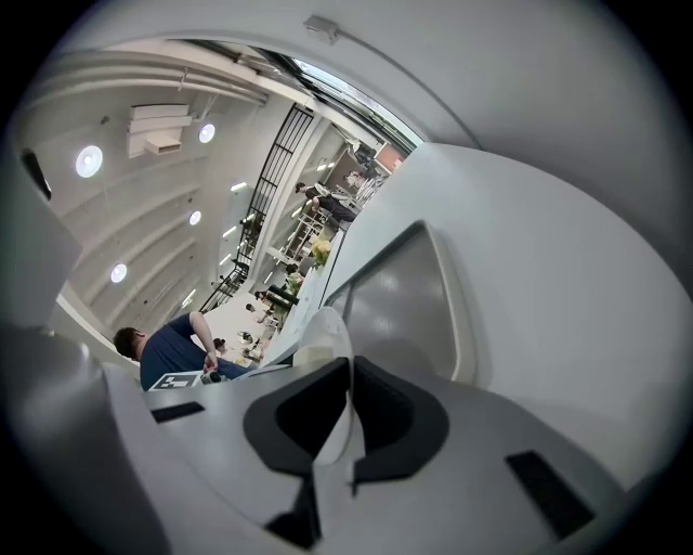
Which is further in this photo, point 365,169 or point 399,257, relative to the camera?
point 365,169

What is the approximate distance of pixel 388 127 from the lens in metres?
1.743

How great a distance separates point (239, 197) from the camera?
15.018ft

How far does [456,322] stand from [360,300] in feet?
0.657

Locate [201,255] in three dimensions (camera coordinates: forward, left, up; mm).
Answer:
(4834, 5442, 800)

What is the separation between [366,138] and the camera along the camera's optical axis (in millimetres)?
3035

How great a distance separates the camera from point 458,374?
99mm

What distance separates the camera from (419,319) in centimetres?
16.0

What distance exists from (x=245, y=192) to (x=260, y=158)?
4.045 feet

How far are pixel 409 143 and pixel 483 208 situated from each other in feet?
8.278

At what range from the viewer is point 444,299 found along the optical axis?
144 millimetres

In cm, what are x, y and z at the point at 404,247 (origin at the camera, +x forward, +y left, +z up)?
(25.4, -9.0, 4.7)

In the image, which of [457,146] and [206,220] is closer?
[457,146]

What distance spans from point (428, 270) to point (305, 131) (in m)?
5.390

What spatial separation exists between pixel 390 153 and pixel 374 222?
310.9 centimetres

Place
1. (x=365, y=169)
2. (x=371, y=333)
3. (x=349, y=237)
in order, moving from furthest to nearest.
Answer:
1. (x=365, y=169)
2. (x=349, y=237)
3. (x=371, y=333)

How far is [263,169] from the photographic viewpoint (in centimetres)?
419.7

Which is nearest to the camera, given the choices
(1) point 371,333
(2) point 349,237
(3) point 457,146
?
(1) point 371,333

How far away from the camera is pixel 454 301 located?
0.379 ft

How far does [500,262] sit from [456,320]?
0.074 m

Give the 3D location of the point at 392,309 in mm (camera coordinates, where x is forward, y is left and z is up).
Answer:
(206, -57, -43)

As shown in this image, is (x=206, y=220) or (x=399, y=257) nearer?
(x=399, y=257)

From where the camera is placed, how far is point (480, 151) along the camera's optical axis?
207 millimetres
